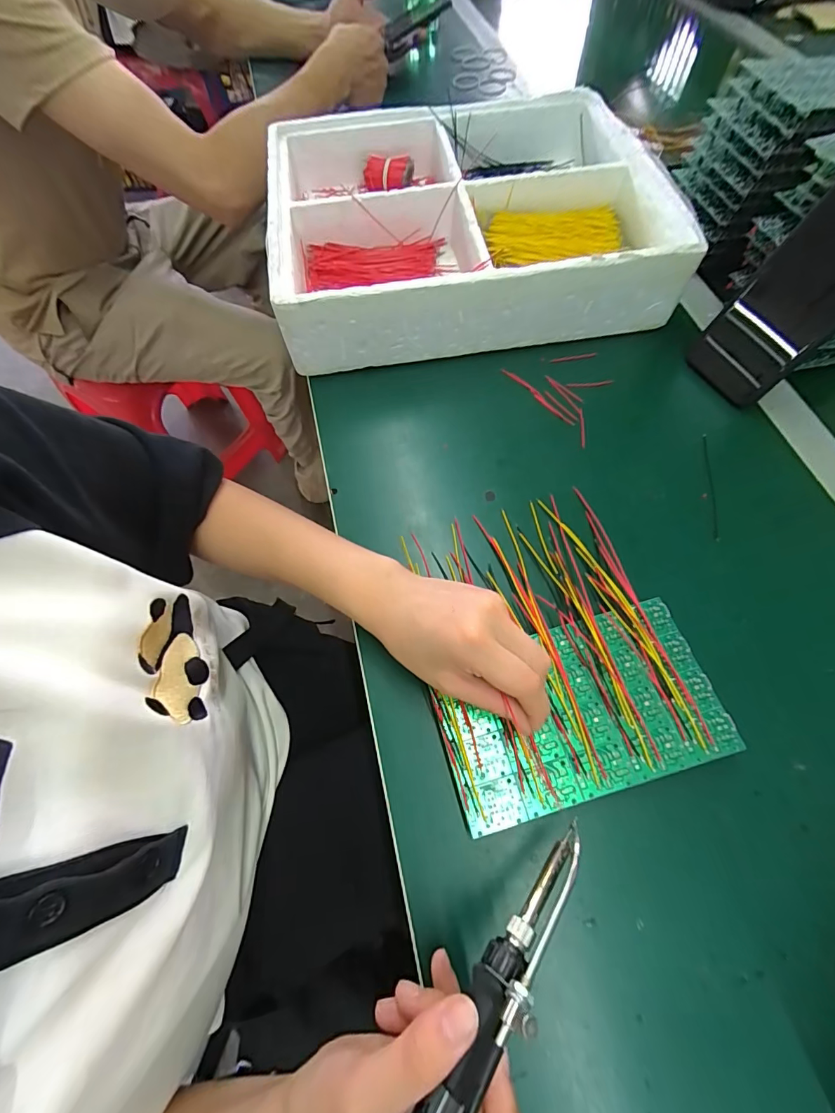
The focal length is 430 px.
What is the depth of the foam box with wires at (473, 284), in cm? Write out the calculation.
Opposite edges: (269, 266), (693, 211)
Actual size ≈ 45.7 cm
Size in pixels = √((693 - 269)² + (266 - 211)²) = 428 px
Depth = focal length × actual size / size in pixels = 430 × 45.7 / 428 = 45.9 cm
